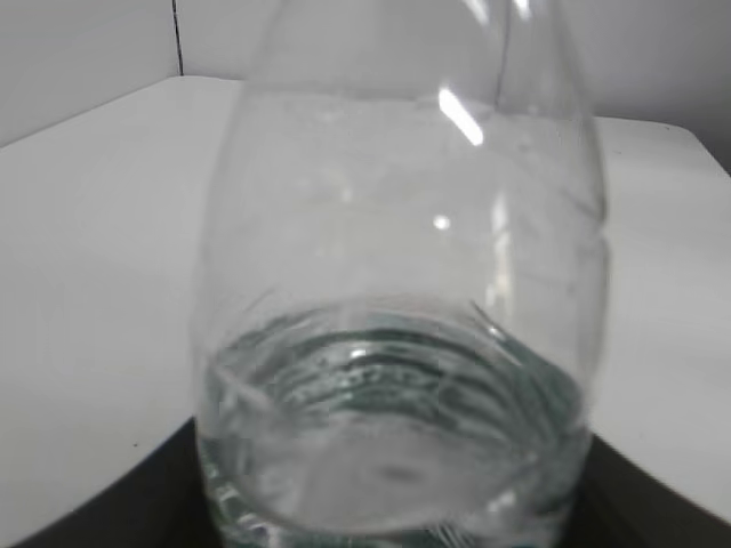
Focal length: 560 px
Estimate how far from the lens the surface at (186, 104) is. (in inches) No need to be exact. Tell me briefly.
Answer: Around 23 inches.
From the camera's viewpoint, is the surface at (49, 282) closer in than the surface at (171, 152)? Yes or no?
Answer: Yes.
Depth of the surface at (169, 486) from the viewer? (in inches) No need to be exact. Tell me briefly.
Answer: About 3 inches.
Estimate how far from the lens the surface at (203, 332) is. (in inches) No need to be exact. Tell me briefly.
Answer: 10 inches or so.
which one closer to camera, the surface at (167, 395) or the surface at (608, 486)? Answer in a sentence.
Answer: The surface at (608, 486) is closest.
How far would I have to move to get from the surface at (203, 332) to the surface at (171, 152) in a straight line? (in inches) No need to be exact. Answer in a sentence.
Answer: It's about 11 inches.
